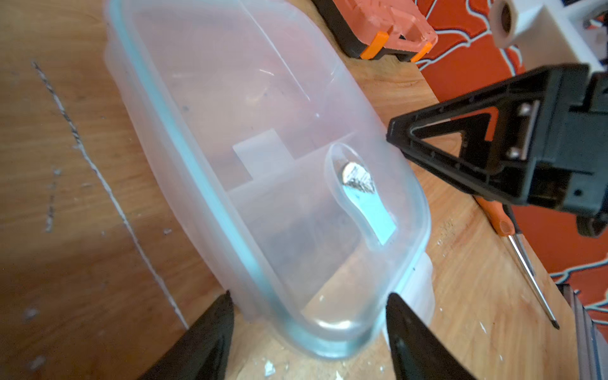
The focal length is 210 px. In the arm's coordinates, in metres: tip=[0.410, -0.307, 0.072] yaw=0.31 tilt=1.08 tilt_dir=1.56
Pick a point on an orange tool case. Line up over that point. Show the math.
Orange tool case: at (374, 28)
Going straight down, the gripper lands at: (265, 307)
Offset right in the picture ≈ 0.099 m
Offset up in the picture ≈ 0.307 m
Picture right, in the arm's axes = (cos(yaw), sin(yaw)) = (cos(0.31), sin(0.31)) = (0.952, 0.305)
Picture up, in the arm's axes = (-sin(yaw), cos(yaw)) = (-0.305, 0.952)
Move = offset right · picture right + offset up · picture up = 0.099 · (0.952, 0.305) + 0.307 · (-0.305, 0.952) = (0.001, 0.322) m
Goal = tip + move = (0.410, -0.307) + (0.001, 0.322) = (0.411, 0.015) m
Distance to move = √(0.001² + 0.322²) = 0.322 m
Lined up to begin with (within 0.02 m)? 0.322 ≥ 0.02, so no
